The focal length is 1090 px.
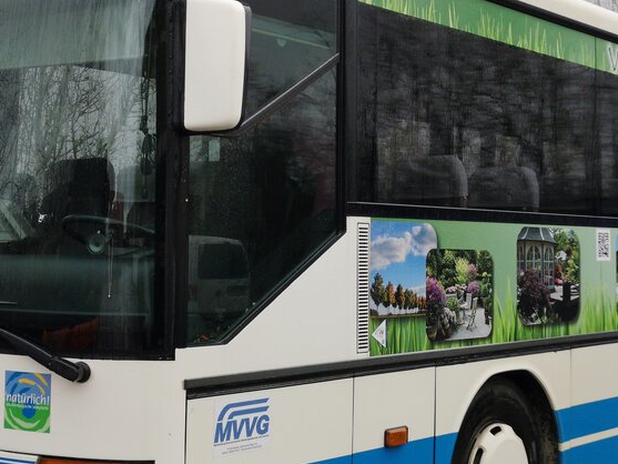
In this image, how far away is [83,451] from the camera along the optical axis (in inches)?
147

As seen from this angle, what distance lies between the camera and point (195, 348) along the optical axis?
3.87m

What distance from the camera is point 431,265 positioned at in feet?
17.0

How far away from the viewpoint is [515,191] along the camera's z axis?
5.87 metres

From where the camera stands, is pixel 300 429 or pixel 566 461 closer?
pixel 300 429

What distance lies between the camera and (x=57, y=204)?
151 inches

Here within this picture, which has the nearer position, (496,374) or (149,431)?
(149,431)

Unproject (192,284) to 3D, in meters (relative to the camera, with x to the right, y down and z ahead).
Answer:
(-0.42, 0.19, 3.88)

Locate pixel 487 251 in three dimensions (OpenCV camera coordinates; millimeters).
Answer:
(913, 99, 5595)

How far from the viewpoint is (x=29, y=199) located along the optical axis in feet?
12.7

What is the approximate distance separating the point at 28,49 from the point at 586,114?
3766 mm

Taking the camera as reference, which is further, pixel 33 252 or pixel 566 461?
pixel 566 461

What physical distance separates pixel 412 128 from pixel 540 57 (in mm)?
1440

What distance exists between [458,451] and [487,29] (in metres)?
2.19

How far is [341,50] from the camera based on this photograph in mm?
4727

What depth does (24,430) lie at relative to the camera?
3.85 m

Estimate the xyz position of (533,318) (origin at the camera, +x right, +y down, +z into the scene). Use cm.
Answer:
(122, 47, 598)

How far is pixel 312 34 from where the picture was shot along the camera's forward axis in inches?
180

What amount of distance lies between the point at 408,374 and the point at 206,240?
1.49 meters

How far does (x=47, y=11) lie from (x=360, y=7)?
1.49 meters

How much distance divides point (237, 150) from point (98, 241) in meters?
0.69
